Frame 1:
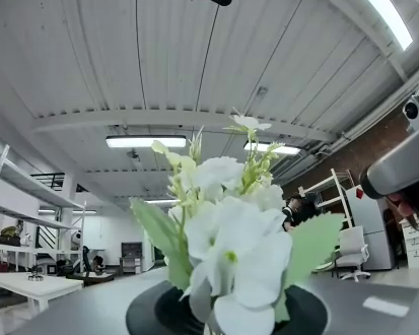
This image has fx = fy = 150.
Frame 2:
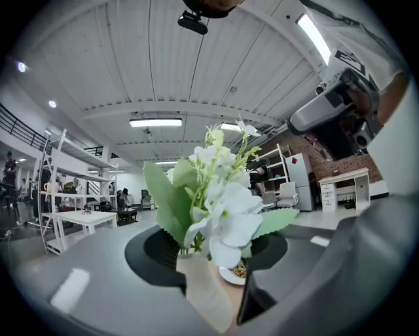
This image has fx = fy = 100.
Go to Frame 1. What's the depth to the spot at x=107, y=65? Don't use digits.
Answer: one hundred forty-seven centimetres
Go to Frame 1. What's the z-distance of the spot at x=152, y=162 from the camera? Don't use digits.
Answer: three hundred fifty-one centimetres
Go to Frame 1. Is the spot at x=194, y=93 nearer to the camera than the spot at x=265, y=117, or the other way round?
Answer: the spot at x=194, y=93
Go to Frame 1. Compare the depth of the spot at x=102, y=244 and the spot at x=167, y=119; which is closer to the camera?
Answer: the spot at x=167, y=119
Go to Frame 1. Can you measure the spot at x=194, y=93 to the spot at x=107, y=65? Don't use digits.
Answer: one hundred fourteen centimetres
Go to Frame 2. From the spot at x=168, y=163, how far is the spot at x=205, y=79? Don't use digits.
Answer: four hundred twenty-one centimetres
